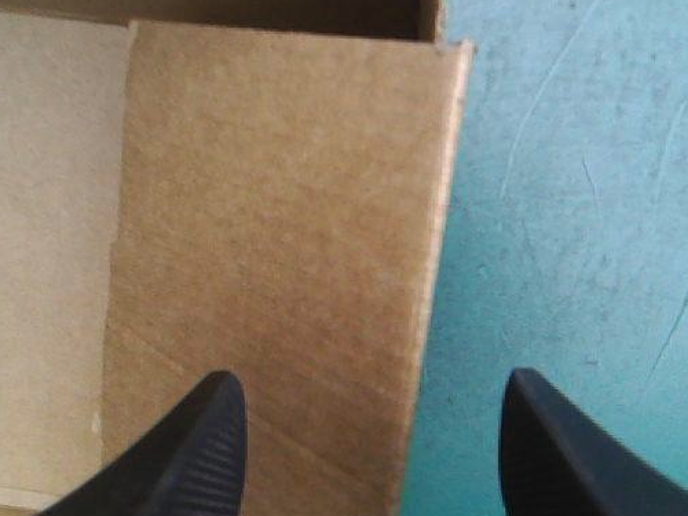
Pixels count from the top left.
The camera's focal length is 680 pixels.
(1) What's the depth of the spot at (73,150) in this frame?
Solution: Approximately 23.7 centimeters.
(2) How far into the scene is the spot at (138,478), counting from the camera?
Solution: Approximately 8.5 centimeters.
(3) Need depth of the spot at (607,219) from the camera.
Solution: Approximately 22.7 centimeters.
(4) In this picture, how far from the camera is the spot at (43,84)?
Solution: Approximately 23.5 centimeters.
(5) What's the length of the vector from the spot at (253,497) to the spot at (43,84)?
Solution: Approximately 15.8 centimeters.
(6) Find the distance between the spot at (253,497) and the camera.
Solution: Approximately 16.4 centimeters.
